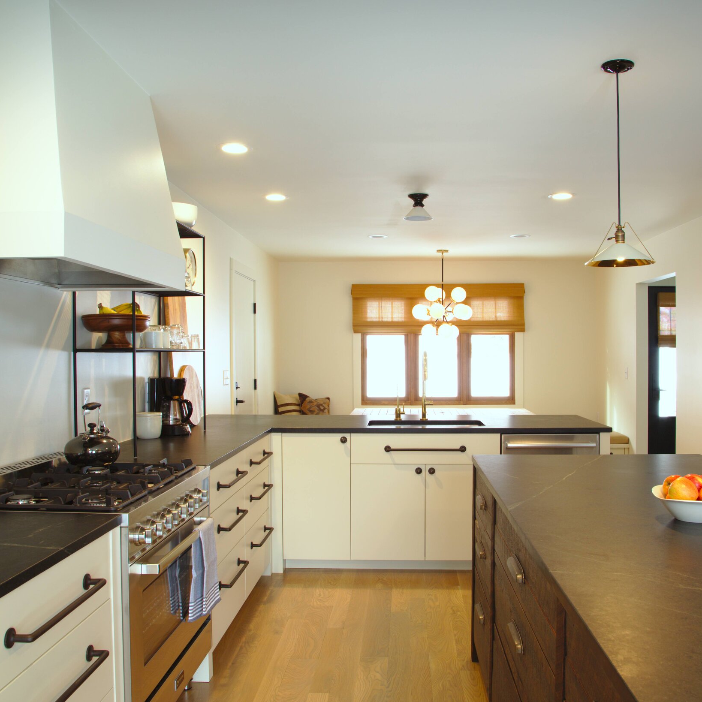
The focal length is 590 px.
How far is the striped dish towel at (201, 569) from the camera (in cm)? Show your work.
Edge pixels: (208, 518), (203, 615)
Physical span ≈ 34.1 cm
Span in pixels = sqrt((208 - 203)^2 + (615 - 518)^2) = 97 px
Distance from the camera = focal length * physical span / span in pixels = 590 * 34.1 / 97 = 207.4 cm
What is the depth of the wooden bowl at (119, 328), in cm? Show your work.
Edge pixels: (82, 323), (147, 325)
Physical span ≈ 28.1 cm
Span in pixels = sqrt((147 - 82)^2 + (325 - 323)^2) = 65 px
Distance from the camera = focal length * physical span / span in pixels = 590 * 28.1 / 65 = 255.1 cm
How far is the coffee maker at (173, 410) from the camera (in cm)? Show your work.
Edge pixels: (170, 376), (170, 436)
Physical span ≈ 31.7 cm
Span in pixels = 436 - 376 = 60 px
Distance from the camera = focal length * physical span / span in pixels = 590 * 31.7 / 60 = 311.7 cm
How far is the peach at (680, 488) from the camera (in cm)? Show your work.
Edge pixels: (666, 493), (698, 493)
Physical span ≈ 8.5 cm
Span in pixels = 698 - 666 = 32 px
Distance from the camera = focal length * physical span / span in pixels = 590 * 8.5 / 32 = 156.7 cm
